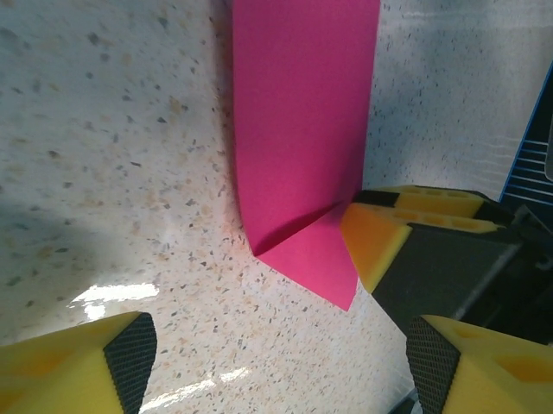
Q1. Find the distance between the surface at (x=207, y=222) and the camera. Tell me briefly.
A1. That's 125 mm.

Q2. The surface at (x=59, y=310) — depth? Tell me briefly.
A2. I'd estimate 95 mm.

Q3. Quick check: how far is the surface at (x=59, y=310) from the surface at (x=472, y=231)? Tell me briefly.
A3. Just about 141 mm.

